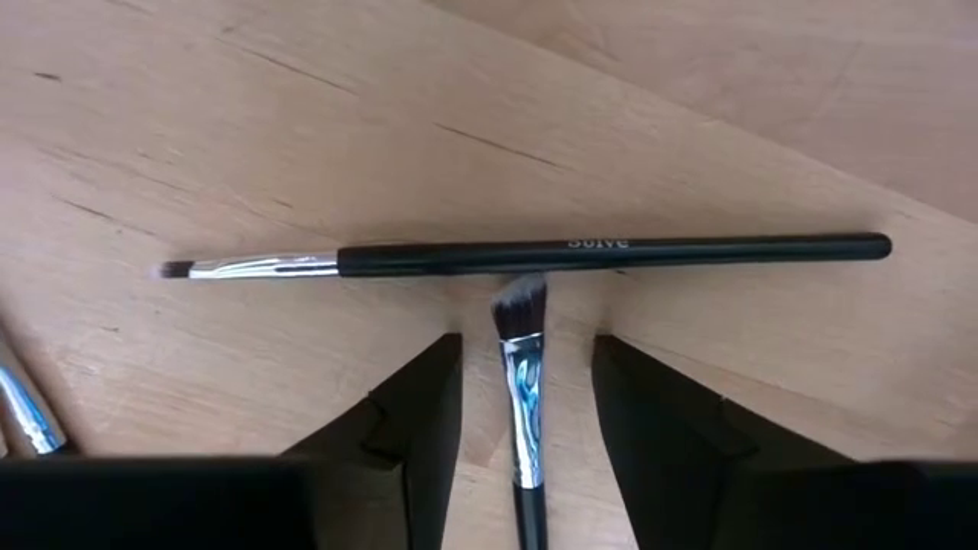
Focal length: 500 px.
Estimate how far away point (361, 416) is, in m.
0.07
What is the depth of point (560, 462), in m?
0.12
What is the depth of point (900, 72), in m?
0.08
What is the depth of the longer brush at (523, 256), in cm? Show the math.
True span: about 14.6 cm
Edge pixels: (162, 267), (891, 246)
Span in pixels = sqrt((891 - 162)^2 + (267 - 246)^2) = 729 px
Distance = focal length * true span / span in pixels = 500 * 14.6 / 729 = 10.0 cm
